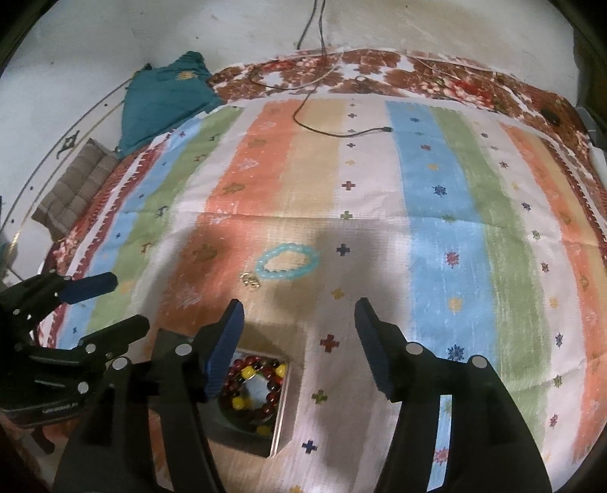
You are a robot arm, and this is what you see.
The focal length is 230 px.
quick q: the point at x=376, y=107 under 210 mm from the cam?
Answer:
Nope.
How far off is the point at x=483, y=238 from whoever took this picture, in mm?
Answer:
250 mm.
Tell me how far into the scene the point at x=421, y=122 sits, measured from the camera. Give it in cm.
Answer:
41.1 cm.
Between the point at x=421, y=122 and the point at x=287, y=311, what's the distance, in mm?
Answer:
472 mm.
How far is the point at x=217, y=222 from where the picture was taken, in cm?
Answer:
34.0 cm.
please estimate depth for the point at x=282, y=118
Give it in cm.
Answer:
48.4 cm.
